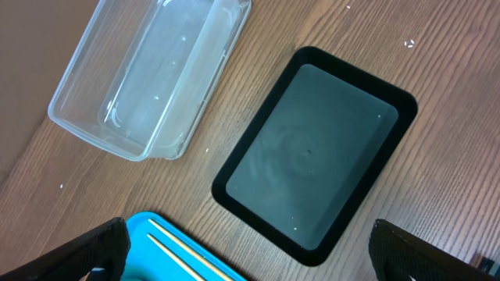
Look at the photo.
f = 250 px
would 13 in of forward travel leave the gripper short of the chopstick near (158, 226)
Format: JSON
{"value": false}

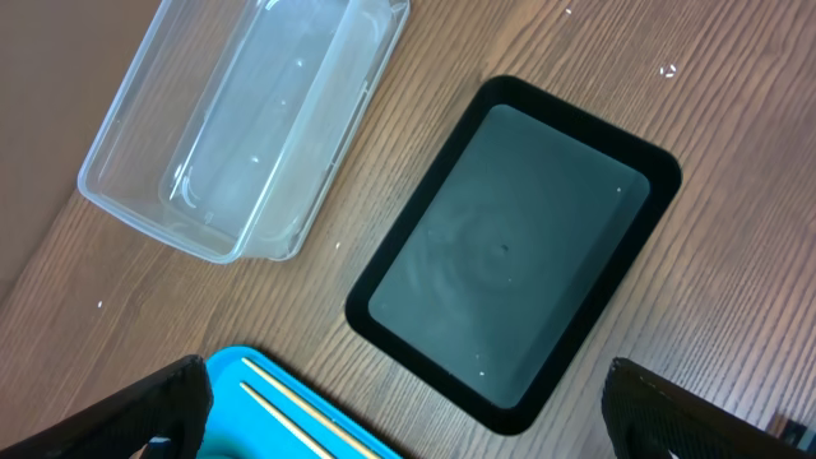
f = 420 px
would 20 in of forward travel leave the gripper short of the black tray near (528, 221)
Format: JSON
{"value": false}

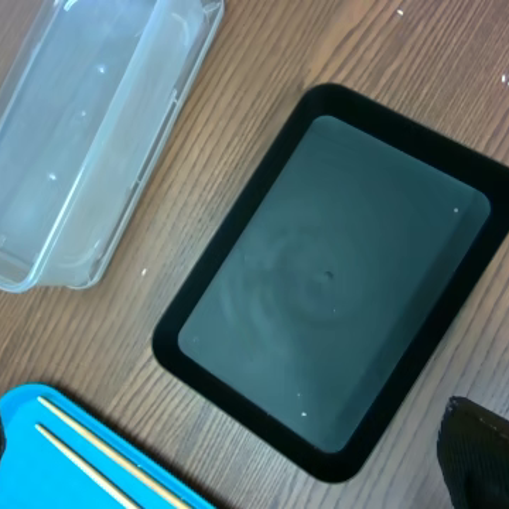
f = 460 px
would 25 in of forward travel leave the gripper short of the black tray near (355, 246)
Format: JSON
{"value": false}

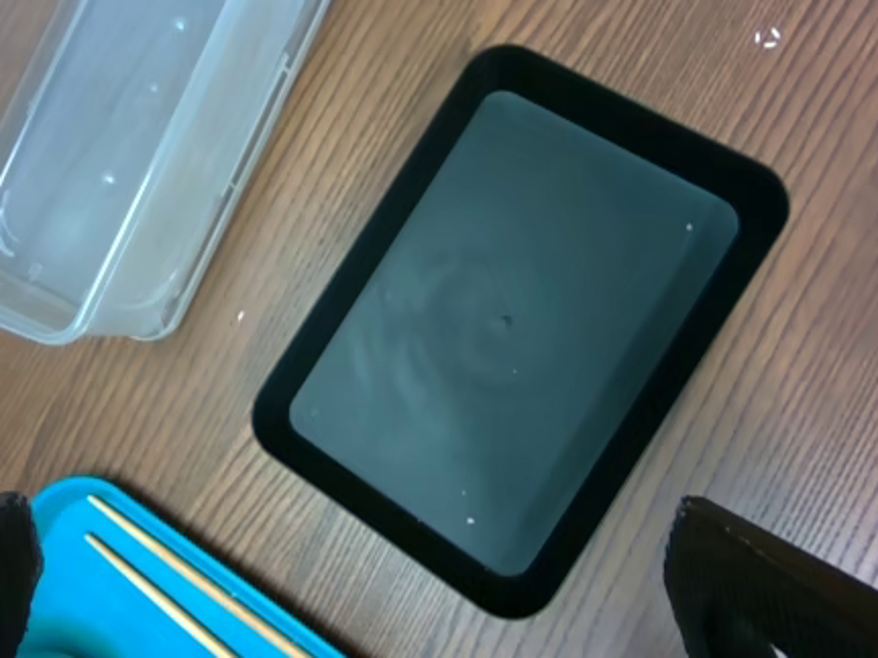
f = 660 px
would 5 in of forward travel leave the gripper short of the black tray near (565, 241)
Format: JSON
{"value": true}

